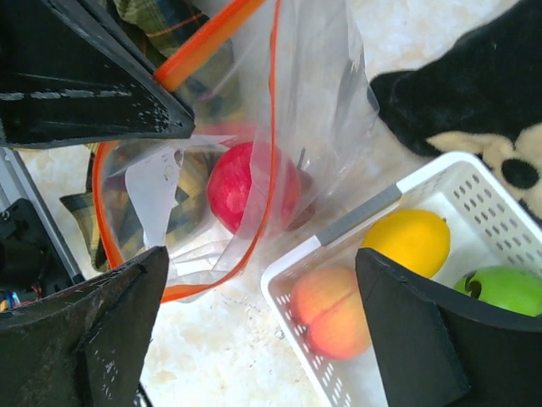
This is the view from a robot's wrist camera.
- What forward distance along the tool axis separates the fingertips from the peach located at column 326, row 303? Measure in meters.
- Close to 0.035 meters.
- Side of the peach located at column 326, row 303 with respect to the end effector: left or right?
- Right.
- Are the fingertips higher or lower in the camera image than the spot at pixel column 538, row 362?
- In the camera image, the fingertips appear higher than the spot at pixel column 538, row 362.
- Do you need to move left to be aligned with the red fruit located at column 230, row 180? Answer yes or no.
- Yes
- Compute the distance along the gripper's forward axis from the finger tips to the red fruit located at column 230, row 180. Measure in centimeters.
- 9.9 centimeters or so.
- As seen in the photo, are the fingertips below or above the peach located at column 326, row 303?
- In the photo, the fingertips are above the peach located at column 326, row 303.
